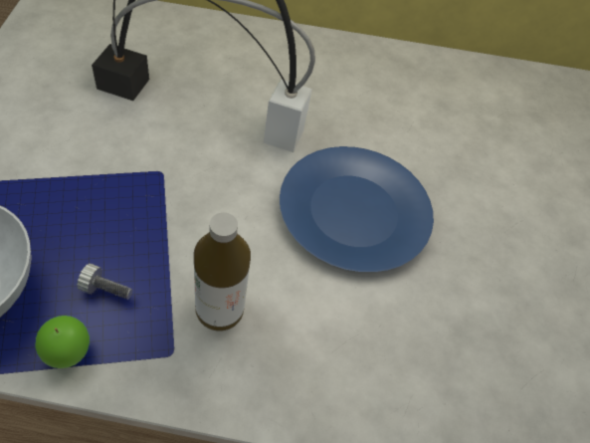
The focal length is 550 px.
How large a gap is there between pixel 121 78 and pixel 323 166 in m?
0.37

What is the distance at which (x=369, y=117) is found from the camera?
1.00 metres

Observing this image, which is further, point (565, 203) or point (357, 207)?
point (565, 203)

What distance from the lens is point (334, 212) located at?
86.2 centimetres

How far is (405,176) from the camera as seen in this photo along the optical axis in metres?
0.91

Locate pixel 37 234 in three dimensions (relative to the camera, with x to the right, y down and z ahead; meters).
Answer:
(-0.372, 0.019, 0.772)

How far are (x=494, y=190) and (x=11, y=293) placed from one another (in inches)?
29.13

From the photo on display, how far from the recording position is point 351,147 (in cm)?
92.4

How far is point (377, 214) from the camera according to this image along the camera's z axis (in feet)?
2.86

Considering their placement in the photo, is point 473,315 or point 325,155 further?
point 325,155

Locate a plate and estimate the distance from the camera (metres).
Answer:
(356,209), 0.871 metres

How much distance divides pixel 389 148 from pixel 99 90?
20.25 inches

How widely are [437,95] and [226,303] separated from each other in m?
0.62

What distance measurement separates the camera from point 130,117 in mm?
924

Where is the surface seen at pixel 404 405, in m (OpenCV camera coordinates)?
(0.136, 0.231, 0.710)

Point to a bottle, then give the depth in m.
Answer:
[221,274], 0.610 m

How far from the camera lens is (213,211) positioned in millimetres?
838

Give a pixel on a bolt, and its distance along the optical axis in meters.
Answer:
[97, 281], 0.716 meters

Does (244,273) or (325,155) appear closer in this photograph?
(244,273)

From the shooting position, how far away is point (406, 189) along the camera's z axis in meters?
0.90
